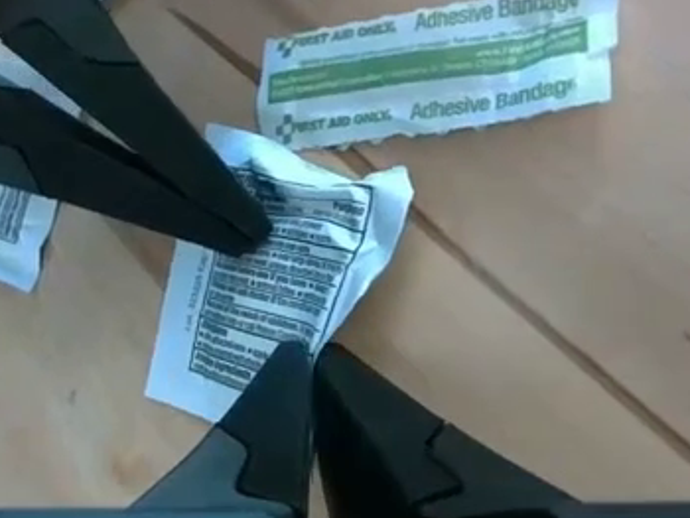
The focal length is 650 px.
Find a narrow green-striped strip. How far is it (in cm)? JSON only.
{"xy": [499, 56], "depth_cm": 10.2}
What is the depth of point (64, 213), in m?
0.147
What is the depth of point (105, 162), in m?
0.104
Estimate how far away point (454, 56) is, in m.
0.106
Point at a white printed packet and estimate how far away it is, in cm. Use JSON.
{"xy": [269, 298], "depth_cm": 11.7}
